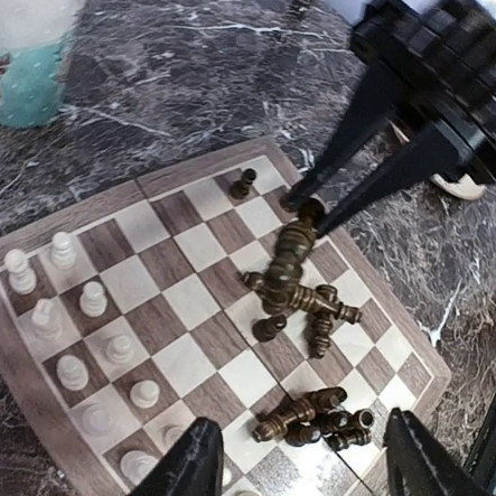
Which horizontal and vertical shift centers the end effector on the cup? 16.3 cm to the left, then 14.6 cm up
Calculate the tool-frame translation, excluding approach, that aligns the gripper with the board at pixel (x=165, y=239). 9.3 cm to the left, then 2.2 cm down
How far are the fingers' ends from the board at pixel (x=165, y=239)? 19.1 cm
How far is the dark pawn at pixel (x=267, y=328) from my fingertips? 14.9 cm
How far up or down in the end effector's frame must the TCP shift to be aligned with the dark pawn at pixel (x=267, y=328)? 6.8 cm down
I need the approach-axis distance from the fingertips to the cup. 14.2 cm
